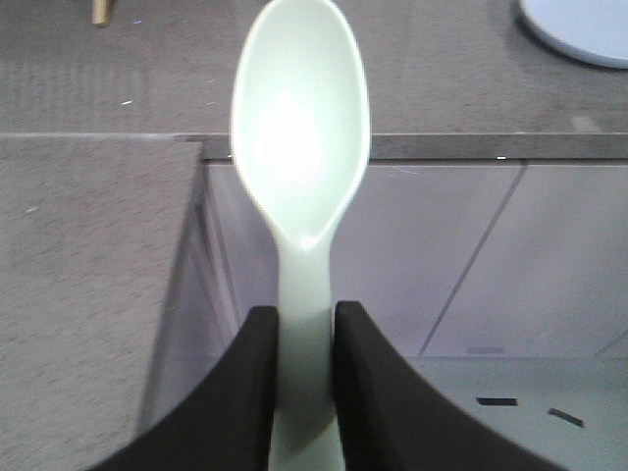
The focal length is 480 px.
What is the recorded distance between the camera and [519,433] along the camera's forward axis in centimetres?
109.5

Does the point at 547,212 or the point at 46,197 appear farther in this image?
the point at 547,212

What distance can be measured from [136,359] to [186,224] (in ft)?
0.47

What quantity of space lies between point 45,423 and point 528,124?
546mm

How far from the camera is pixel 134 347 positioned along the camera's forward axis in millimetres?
390

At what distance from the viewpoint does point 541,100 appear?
1.894 ft

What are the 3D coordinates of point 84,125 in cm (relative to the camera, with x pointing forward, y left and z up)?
(55.3, 24.9, 10.1)

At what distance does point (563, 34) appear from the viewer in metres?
0.64

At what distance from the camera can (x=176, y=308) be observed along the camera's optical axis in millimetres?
445

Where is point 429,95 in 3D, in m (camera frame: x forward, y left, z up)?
(0.582, -0.148, 0.141)

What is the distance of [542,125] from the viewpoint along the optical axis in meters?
0.55

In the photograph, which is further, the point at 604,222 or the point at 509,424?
the point at 509,424

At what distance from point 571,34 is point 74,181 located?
633mm

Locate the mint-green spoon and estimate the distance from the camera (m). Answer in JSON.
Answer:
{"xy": [299, 129], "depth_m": 0.154}

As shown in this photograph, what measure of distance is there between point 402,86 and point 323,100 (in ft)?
1.53

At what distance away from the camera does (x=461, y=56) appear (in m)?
0.63

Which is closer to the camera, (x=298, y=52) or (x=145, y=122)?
(x=298, y=52)

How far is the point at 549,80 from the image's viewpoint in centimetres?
59.9
